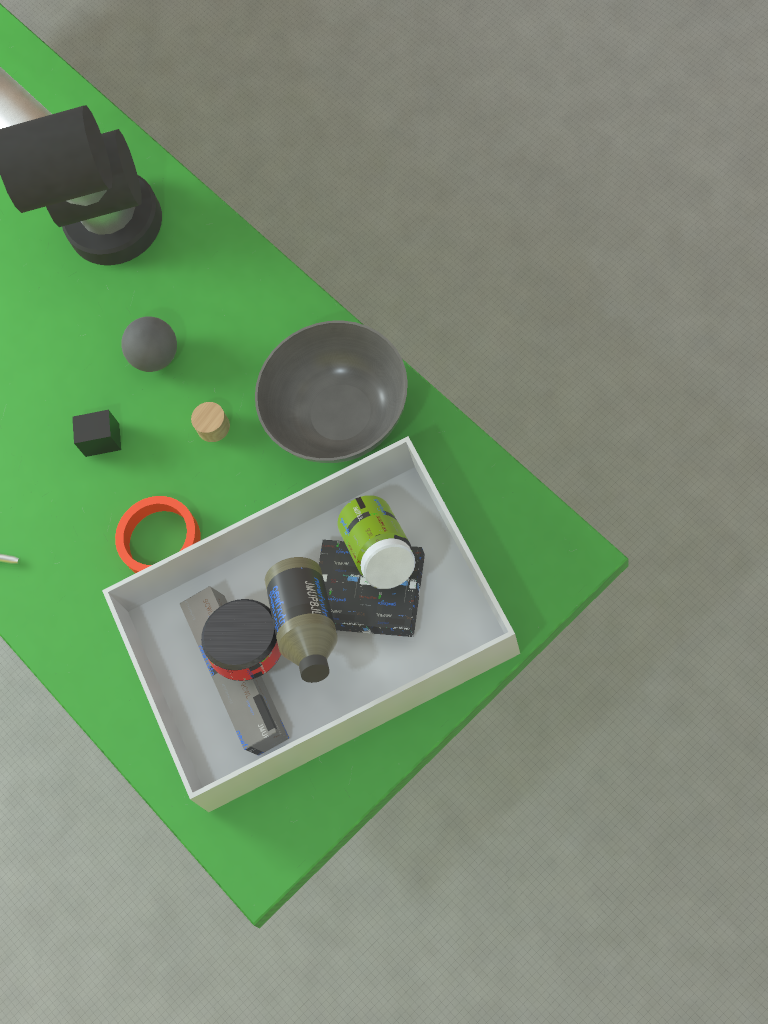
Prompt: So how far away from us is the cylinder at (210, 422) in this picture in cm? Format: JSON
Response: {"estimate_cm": 180}

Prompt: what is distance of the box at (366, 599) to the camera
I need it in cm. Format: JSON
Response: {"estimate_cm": 169}

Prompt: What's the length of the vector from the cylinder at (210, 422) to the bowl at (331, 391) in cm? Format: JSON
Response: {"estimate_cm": 15}

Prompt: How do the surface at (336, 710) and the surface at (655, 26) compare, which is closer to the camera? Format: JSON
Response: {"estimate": "surface at (336, 710)"}

